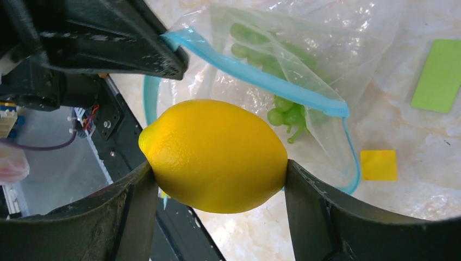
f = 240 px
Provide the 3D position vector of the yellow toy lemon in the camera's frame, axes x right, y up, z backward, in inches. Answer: -0.3, -0.3, -4.5
